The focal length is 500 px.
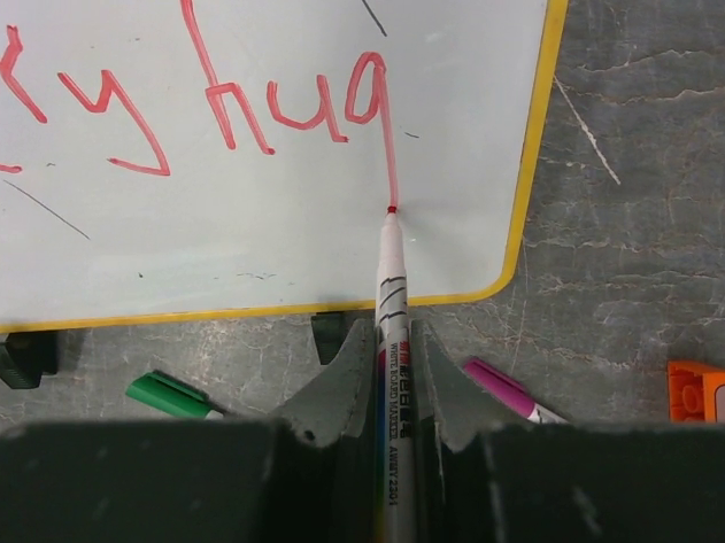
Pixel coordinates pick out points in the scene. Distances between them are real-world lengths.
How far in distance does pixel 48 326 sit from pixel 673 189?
31.6cm

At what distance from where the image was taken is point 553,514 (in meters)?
0.03

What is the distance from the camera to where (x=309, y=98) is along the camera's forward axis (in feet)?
0.51

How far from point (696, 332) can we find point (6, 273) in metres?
0.32

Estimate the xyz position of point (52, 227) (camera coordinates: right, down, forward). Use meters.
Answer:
(-0.118, -0.017, 0.197)

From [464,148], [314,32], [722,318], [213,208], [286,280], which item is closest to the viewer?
[314,32]

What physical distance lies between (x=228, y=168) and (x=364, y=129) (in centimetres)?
5.0

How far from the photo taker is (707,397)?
21.2cm

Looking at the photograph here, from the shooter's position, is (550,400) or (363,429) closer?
(363,429)

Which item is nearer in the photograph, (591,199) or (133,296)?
(133,296)

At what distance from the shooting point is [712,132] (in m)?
0.24

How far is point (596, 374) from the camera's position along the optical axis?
24.6cm

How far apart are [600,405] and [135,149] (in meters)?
0.24

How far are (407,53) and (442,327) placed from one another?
146 mm

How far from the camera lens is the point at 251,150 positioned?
6.66 inches

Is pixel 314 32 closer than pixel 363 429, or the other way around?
pixel 363 429

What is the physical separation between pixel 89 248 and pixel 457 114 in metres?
0.15

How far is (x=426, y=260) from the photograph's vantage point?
0.21 m

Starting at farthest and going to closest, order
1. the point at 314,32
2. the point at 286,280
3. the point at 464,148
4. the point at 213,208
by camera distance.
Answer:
1. the point at 286,280
2. the point at 213,208
3. the point at 464,148
4. the point at 314,32

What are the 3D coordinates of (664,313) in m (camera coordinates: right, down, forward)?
(0.156, 0.022, 0.243)

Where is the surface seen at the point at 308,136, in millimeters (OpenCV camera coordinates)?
(-17, -44, 165)

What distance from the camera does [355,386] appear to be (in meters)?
0.09

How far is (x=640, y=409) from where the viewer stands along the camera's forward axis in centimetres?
24.4
